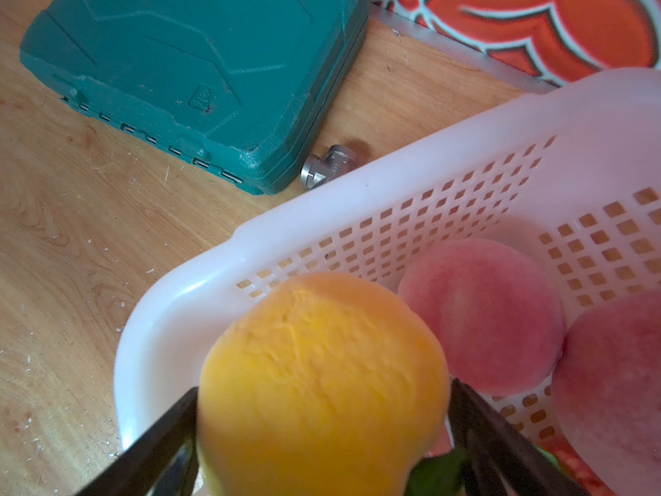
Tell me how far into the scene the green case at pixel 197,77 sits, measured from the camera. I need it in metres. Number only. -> 0.199
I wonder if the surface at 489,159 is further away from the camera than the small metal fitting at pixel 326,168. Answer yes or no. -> no
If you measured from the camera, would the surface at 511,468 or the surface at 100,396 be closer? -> surface at 511,468
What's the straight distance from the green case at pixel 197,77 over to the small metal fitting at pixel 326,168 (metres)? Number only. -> 0.111
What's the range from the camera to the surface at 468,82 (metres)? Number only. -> 0.246
